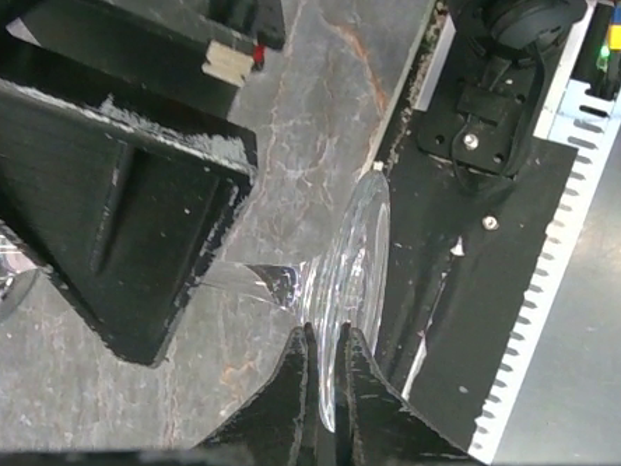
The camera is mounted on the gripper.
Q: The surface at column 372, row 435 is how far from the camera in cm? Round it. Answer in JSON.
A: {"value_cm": 8}
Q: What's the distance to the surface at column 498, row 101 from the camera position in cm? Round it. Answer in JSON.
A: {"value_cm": 38}
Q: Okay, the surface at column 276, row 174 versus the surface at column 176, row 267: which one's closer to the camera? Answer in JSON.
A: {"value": "surface at column 176, row 267"}
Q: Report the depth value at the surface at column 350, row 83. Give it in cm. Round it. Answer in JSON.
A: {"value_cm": 43}
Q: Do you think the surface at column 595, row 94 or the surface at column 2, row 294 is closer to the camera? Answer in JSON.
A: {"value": "surface at column 595, row 94"}
